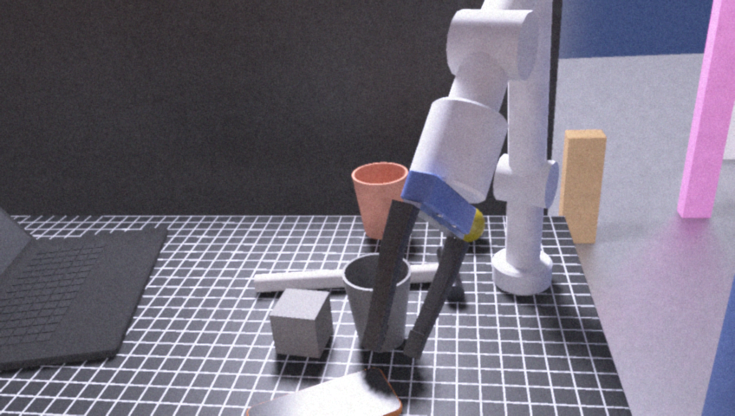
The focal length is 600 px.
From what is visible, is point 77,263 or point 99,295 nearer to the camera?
point 99,295

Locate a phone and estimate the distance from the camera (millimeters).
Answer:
(337, 399), 652 millimeters

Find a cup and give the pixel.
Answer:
[378,194]

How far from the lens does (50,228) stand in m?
1.105

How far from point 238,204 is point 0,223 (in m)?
0.496

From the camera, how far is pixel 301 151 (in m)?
1.290

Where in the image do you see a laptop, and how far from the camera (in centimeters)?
(70, 293), 87.5 centimeters

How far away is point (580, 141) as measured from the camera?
6.972 feet

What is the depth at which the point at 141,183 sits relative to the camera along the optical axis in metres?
1.381

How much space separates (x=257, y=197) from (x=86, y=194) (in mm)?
421

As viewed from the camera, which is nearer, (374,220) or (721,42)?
(374,220)

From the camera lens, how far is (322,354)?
2.403 feet

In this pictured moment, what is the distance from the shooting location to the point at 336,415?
0.631 meters

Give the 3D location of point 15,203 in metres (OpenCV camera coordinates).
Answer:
(-0.855, -0.012, 1.455)

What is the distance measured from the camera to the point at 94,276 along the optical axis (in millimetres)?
916

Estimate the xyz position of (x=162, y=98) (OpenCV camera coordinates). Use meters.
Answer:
(-0.437, -0.234, 1.279)

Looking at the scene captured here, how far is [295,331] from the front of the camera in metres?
0.718

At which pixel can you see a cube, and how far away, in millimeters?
(302, 322), 709 millimeters

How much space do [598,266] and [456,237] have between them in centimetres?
175.9

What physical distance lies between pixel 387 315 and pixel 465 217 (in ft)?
0.421

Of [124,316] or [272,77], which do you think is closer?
[124,316]
